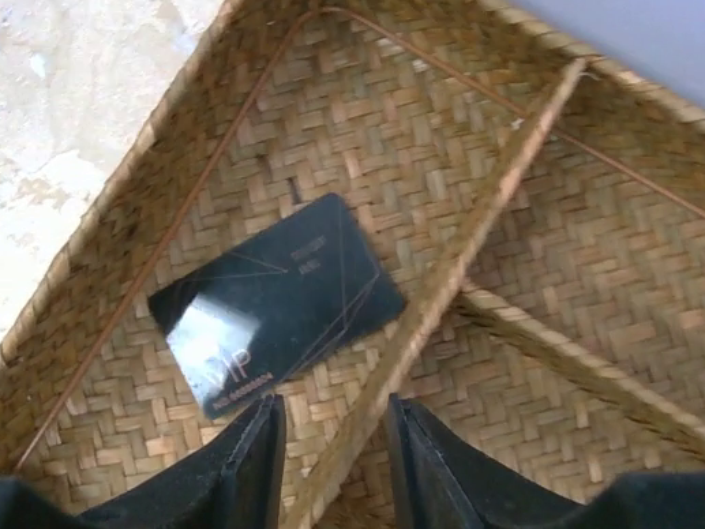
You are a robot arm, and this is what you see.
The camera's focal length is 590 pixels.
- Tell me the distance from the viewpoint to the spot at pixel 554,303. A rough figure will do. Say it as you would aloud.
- twenty-three centimetres
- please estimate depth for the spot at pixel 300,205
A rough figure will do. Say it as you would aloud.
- twenty-four centimetres
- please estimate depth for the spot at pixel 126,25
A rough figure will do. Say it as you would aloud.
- twenty-five centimetres
